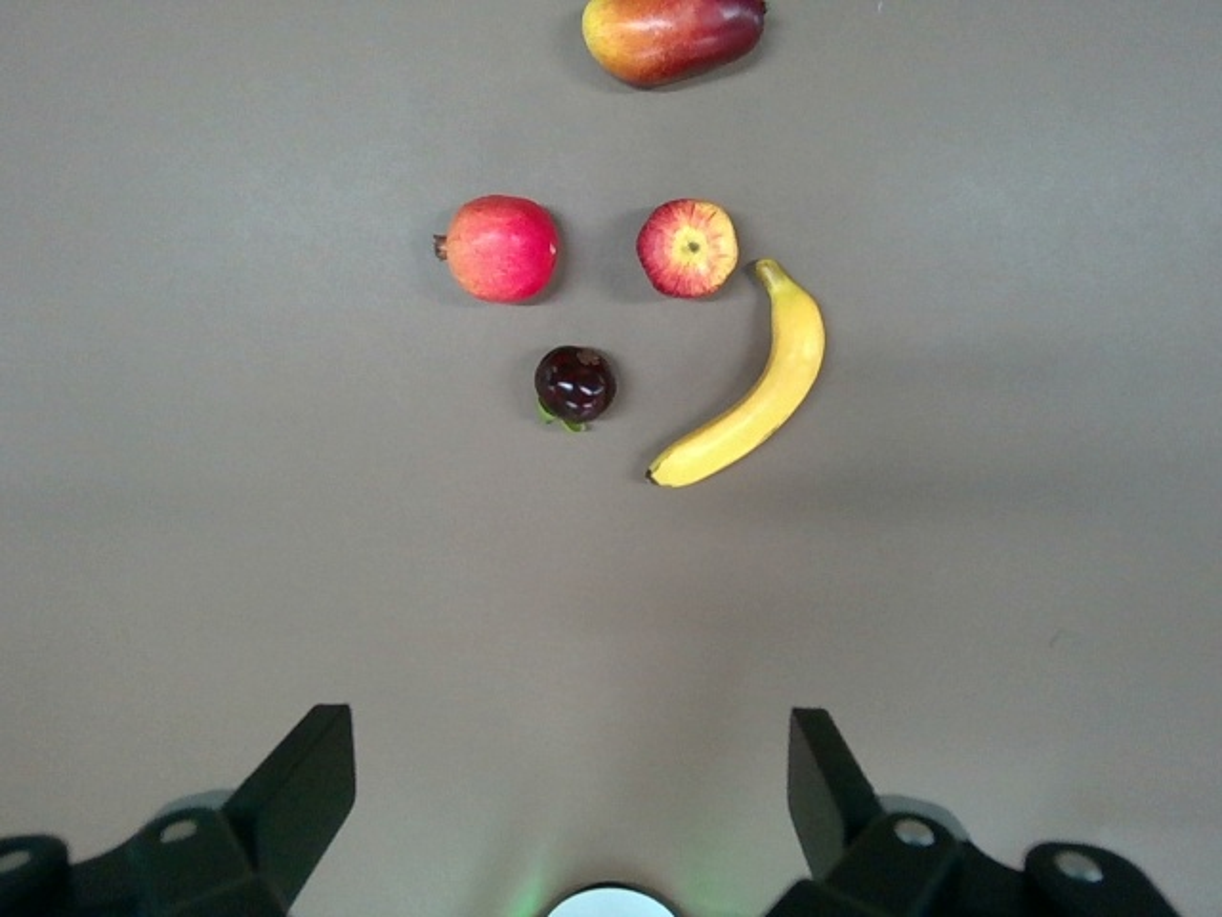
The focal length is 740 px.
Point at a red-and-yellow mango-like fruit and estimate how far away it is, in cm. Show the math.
Location: (652, 42)
Edge pixels: (587, 43), (757, 43)
Size in pixels = 757 − 587 = 170 px
True size ≈ 11.6 cm
Depth = focal length × true size ÷ size in pixels = 740 × 11.6 ÷ 170 = 50.5 cm
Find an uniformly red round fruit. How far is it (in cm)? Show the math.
Location: (499, 247)
Edge pixels: (458, 209), (545, 284)
Size in pixels = √((545 − 458)² + (284 − 209)²) = 115 px
True size ≈ 7.7 cm
Depth = focal length × true size ÷ size in pixels = 740 × 7.7 ÷ 115 = 49.5 cm
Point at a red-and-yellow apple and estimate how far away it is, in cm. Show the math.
Location: (684, 243)
Edge pixels: (636, 248), (737, 248)
Size in pixels = 737 − 636 = 101 px
True size ≈ 7.0 cm
Depth = focal length × true size ÷ size in pixels = 740 × 7.0 ÷ 101 = 51.3 cm
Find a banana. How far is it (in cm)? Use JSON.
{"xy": [736, 430], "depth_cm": 56.4}
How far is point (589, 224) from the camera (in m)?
0.566
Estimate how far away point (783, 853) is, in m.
0.701
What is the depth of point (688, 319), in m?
0.581
